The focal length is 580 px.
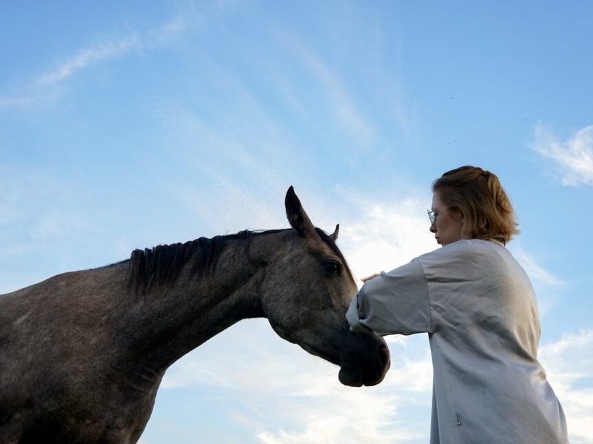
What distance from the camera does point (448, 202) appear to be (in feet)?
10.8

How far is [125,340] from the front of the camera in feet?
15.8

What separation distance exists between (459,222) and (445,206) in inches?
4.6

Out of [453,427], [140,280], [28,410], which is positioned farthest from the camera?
[140,280]

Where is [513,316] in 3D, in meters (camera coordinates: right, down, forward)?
(1.06, 0.46, 2.86)

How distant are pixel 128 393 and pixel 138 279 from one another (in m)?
1.04

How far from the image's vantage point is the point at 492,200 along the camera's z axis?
3223 mm

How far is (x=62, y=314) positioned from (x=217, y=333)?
51.8 inches

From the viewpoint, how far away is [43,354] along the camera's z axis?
455 cm

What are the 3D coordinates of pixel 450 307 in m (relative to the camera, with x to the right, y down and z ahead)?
(0.76, 0.42, 2.90)

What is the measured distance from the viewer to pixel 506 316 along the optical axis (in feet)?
9.30

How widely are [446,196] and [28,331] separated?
3529mm

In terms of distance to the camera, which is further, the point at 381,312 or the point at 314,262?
the point at 314,262

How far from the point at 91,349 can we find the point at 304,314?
1.75 metres

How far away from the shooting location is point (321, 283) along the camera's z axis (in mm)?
4981

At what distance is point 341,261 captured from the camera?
5.14 metres

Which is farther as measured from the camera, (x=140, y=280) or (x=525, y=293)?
(x=140, y=280)

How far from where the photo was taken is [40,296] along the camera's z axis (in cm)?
516

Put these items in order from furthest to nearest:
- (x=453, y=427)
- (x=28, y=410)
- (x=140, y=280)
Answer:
(x=140, y=280)
(x=28, y=410)
(x=453, y=427)

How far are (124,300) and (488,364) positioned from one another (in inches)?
133

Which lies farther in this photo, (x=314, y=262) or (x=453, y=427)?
(x=314, y=262)

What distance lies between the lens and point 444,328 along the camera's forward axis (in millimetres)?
2910

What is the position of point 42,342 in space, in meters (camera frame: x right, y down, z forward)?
(-2.03, 0.97, 4.62)
